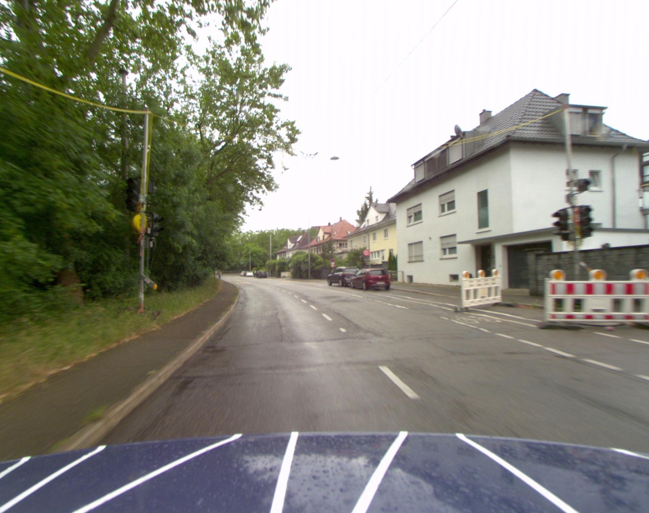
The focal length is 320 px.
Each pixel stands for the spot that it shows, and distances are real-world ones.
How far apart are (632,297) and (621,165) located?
52.8 feet

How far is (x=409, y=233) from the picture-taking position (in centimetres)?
2763

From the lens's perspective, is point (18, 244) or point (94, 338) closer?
point (18, 244)

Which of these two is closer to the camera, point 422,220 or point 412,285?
point 412,285

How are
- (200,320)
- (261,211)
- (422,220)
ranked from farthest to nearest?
(422,220) > (261,211) > (200,320)

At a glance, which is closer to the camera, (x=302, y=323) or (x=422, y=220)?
(x=302, y=323)

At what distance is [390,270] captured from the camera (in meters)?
33.1

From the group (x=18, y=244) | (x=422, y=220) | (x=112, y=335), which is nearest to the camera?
(x=18, y=244)

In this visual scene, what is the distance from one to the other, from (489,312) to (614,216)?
13.4 m

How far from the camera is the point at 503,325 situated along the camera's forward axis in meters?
8.71

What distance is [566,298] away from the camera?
7.72 metres

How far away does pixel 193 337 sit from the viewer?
7.32m

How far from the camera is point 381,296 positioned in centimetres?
1775

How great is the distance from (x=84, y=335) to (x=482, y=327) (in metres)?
9.29

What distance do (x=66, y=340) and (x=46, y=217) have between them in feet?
7.40

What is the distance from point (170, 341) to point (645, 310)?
12475 millimetres

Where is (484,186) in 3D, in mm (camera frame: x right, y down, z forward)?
(8960, -3930, 19449)

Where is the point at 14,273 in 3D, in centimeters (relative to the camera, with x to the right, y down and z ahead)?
(-479, 26, 452)

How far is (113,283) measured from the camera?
31.0 feet

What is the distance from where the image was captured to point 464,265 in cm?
2102

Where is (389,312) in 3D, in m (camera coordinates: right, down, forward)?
(2.24, 2.02, 11.73)

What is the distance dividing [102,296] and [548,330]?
11797 millimetres

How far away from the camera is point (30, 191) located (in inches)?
212
